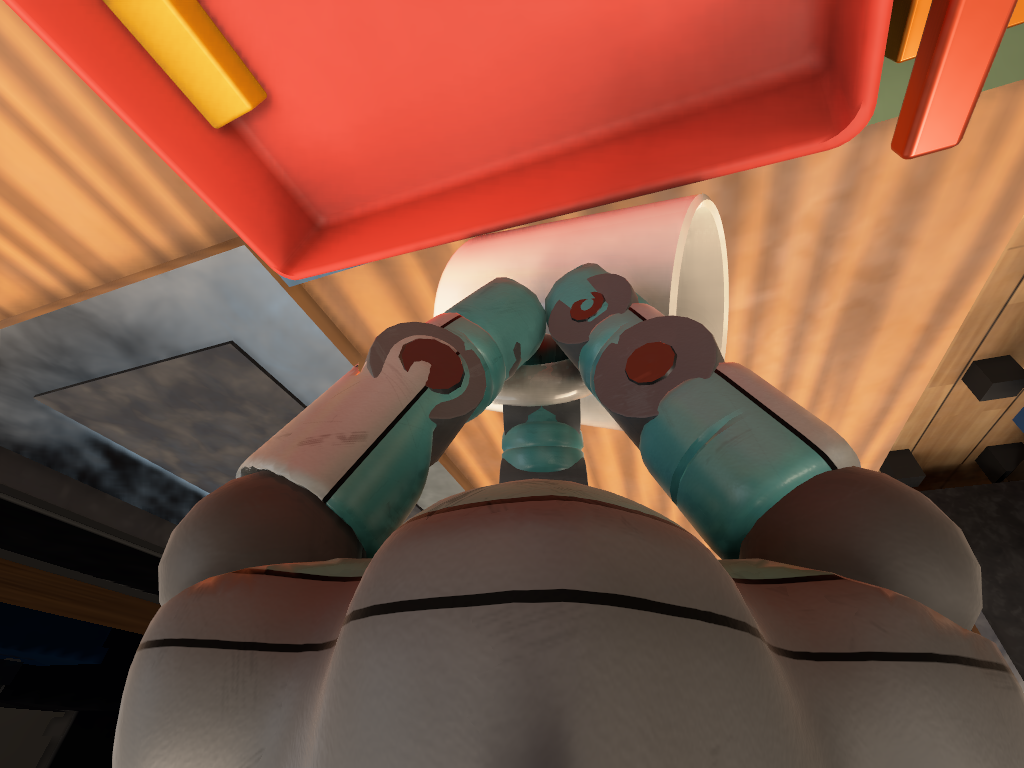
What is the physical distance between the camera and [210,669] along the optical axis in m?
0.043

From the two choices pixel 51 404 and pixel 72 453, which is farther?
pixel 72 453

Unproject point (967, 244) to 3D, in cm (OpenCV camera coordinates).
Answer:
(31.9, -9.8, 31.1)

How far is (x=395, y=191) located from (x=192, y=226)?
184 mm

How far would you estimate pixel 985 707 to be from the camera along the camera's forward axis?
4.0 centimetres

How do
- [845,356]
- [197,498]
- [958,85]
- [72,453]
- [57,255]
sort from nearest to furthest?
[958,85] → [57,255] → [845,356] → [72,453] → [197,498]

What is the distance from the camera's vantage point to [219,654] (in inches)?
1.72

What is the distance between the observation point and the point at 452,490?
0.579m

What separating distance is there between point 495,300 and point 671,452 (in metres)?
0.055

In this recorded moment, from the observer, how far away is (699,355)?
0.248 ft

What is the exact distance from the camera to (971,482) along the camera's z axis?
2.127m

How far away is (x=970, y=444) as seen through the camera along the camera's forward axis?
6.172ft

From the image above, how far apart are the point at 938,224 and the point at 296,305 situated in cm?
46.0

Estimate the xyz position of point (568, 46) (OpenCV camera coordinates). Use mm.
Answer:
(21, -125, 164)

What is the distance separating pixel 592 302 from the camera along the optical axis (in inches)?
3.95

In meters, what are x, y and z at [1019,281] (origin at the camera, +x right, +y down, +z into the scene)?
(1.431, -0.289, 1.253)

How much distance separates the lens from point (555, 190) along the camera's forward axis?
6.94 inches

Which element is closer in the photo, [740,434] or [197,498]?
[740,434]

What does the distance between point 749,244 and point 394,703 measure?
1.173 feet

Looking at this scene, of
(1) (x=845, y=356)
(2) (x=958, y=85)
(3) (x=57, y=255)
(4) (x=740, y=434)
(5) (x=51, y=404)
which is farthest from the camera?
(5) (x=51, y=404)

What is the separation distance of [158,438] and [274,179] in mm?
401

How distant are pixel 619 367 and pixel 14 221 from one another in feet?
1.488

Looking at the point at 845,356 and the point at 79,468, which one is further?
the point at 79,468
